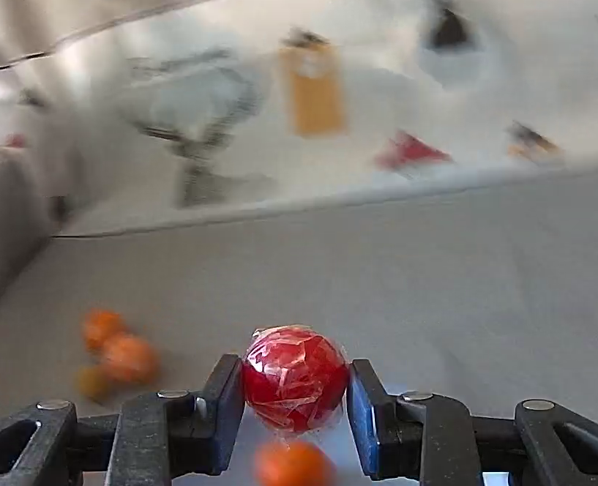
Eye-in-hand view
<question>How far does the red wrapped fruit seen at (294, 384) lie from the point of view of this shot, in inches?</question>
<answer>About 5.3 in from the camera.</answer>
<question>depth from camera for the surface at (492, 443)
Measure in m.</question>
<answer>Depth: 0.088 m.</answer>
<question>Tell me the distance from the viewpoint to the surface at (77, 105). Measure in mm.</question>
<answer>Estimated at 663 mm.</answer>
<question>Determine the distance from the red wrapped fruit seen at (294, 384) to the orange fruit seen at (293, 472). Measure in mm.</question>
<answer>About 155 mm apart.</answer>
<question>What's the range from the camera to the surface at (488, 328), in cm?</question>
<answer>About 35.9 cm.</answer>
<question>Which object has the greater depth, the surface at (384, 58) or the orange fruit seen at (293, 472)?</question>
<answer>That would be the surface at (384, 58).</answer>
